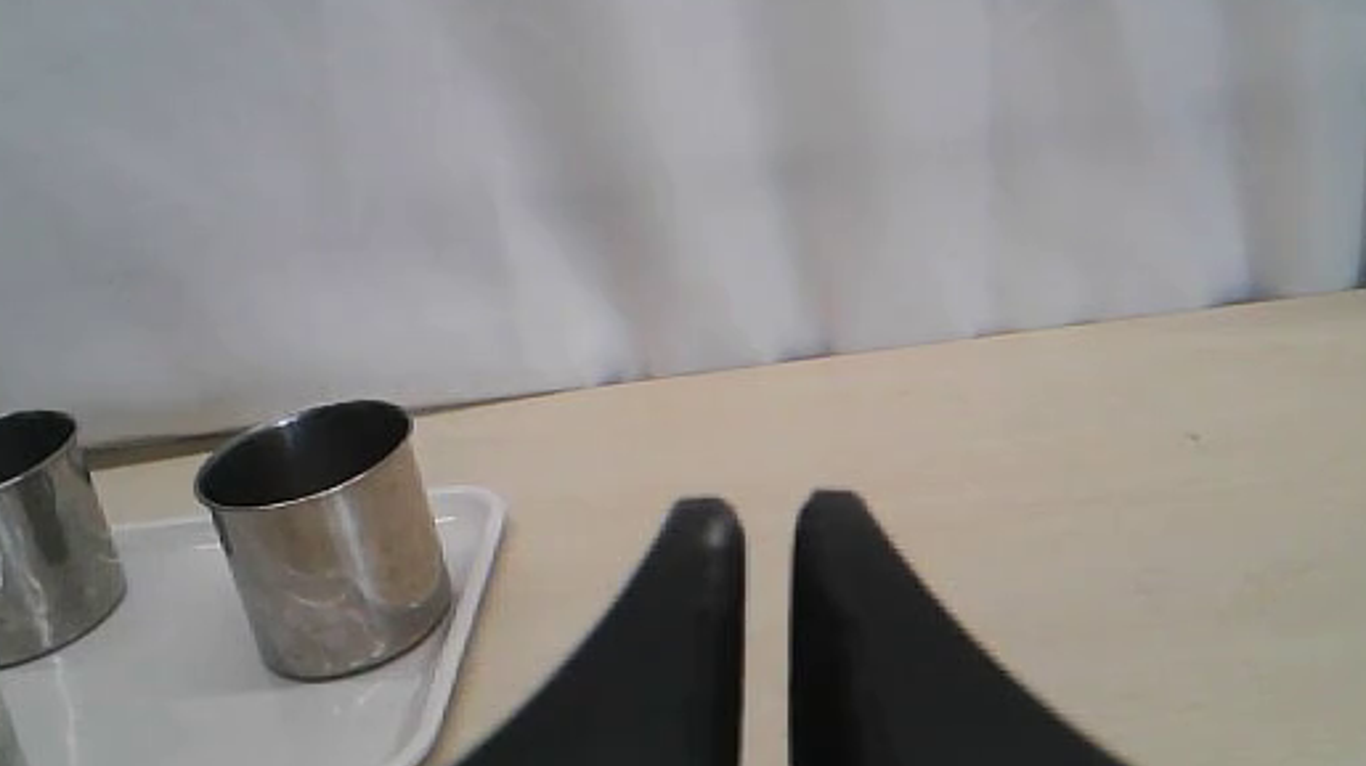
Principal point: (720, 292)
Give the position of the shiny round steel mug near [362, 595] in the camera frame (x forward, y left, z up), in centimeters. (50.5, 13.8, -11.7)
